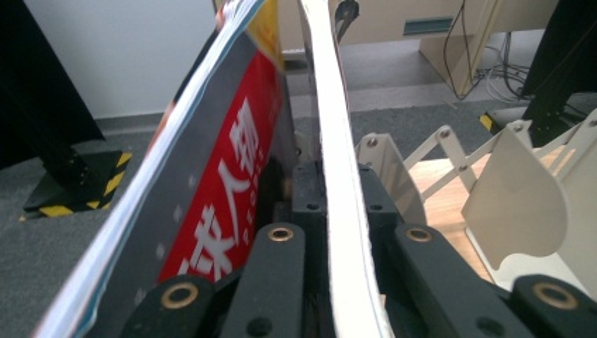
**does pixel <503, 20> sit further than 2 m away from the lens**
nope

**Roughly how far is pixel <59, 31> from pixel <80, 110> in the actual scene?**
approx. 0.33 m

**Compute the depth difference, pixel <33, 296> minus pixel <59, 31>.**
approx. -0.23 m

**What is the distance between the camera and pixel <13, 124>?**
approx. 1.12 m

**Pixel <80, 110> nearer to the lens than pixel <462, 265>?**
nope

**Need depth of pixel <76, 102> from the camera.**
approx. 1.36 m

